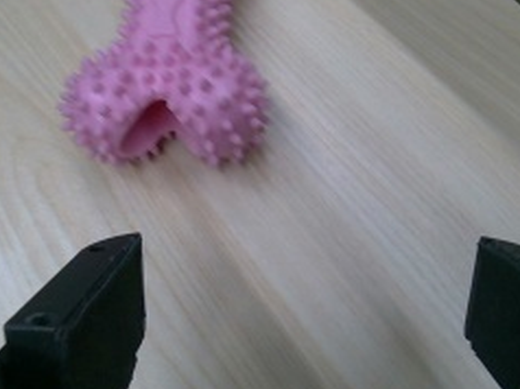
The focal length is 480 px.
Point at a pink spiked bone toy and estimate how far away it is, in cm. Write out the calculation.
Pixel: (171, 84)
Edge pixels: (81, 65), (252, 65)
Apparent size = 252 - 81 = 171 px
Real size ≈ 4.7 cm
Depth = focal length * real size / apparent size = 480 * 4.7 / 171 = 13.2 cm
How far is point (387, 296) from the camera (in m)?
0.132
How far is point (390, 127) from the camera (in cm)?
14.8
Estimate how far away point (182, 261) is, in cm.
13.9
